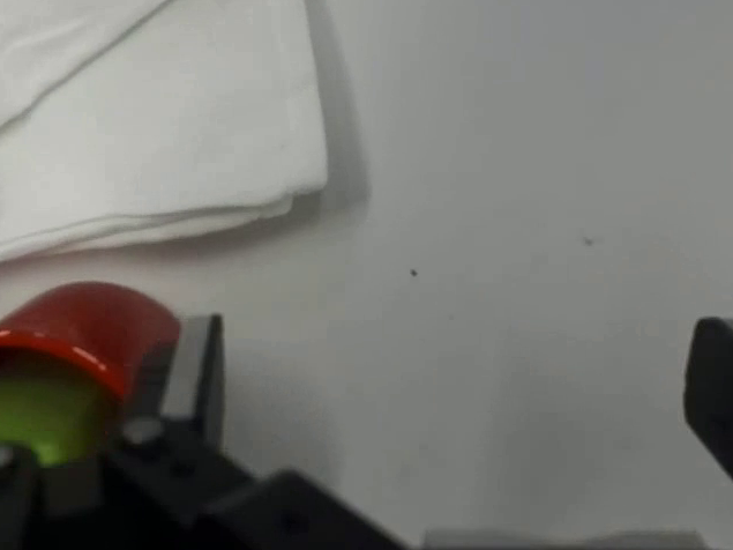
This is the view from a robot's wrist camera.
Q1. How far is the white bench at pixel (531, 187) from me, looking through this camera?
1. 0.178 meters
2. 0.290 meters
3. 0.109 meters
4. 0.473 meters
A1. 2. 0.290 meters

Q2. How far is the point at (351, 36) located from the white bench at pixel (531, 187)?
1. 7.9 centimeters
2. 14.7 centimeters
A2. 1. 7.9 centimeters

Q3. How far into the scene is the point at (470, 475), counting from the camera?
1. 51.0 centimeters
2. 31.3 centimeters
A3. 2. 31.3 centimeters

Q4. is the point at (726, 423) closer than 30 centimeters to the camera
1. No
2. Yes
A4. 2. Yes

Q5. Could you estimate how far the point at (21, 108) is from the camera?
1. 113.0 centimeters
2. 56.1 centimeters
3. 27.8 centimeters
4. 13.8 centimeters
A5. 3. 27.8 centimeters

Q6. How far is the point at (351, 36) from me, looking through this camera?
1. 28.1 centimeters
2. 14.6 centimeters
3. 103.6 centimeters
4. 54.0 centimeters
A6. 1. 28.1 centimeters

